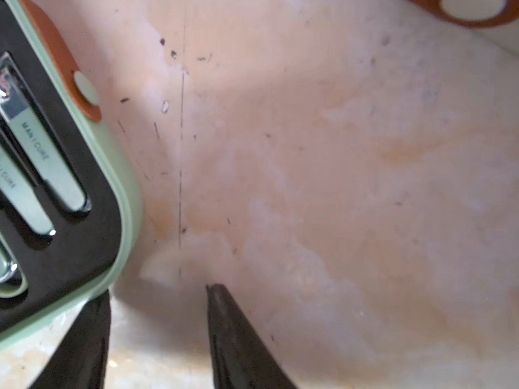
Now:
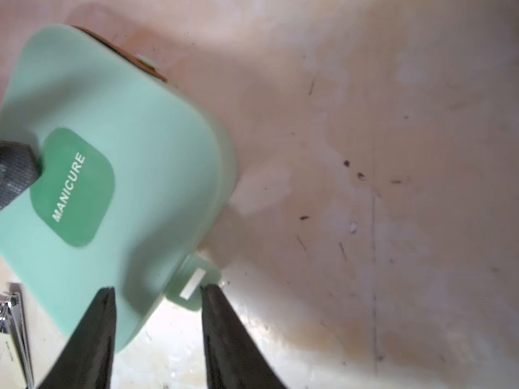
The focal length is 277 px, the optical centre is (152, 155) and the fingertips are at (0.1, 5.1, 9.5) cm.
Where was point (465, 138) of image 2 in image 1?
[252, 16]
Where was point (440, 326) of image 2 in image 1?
[228, 194]
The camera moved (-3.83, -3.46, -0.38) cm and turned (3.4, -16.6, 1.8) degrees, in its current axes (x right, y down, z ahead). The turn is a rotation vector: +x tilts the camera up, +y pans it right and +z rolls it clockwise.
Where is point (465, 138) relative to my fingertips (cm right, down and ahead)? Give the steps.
In image 1: (252, 16)
Lens distortion: small
Without the rotation = (252, 16) rotated by (-3.4, 16.6, -1.8) degrees = (346, 11)
Shift in y = 11 - 138 = -127 px
Pixels from centre = 11 - 155 = -144 px
Depth = (focal length × move down - pixels from centre × move ahead) / shift = (277 × (-3.46) - (-144) × (-0.38)) / (-127) = (-958.42 - 54.72) / (-127) = -1013.14 / (-127) = 8.0 cm
Right of the camera = (x - centre x) × depth / focal length = (465 - 152) × 8.0 / 277 = 9.0 cm
Down from the camera = (y - centre y) × depth / focal length = (138 - 155) × 8.0 / 277 = -0.5 cm
From the fingertips = (right, down, depth) - fingertips = (9.0, -0.5, 8.0) - (0.1, 5.1, 9.5) = (8.9, -5.6, -1.5) cm
Would closing now pinch that exact spot? no
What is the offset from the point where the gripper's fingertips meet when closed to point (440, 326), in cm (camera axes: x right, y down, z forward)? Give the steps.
In image 1: (228, 194)
Lens distortion: small
Without the rotation = (228, 194) rotated by (-3.4, 16.6, -1.8) degrees = (328, 213)
Shift in y = 213 - 326 = -113 px
Pixels from centre = 213 - 155 = 58 px
Depth = (focal length × move down - pixels from centre × move ahead) / shift = (277 × (-3.46) - 58 × (-0.38)) / (-113) = (-958.42 - (-22.04)) / (-113) = -936.38 / (-113) = 8.3 cm
Right of the camera ≈ 8.6 cm
Down from the camera ≈ 4.8 cm
From the fingertips = (right, down, depth) - fingertips = (8.6, 4.8, 8.3) - (0.1, 5.1, 9.5) = (8.5, -0.3, -1.2) cm
Would closing now pinch that exact spot? no
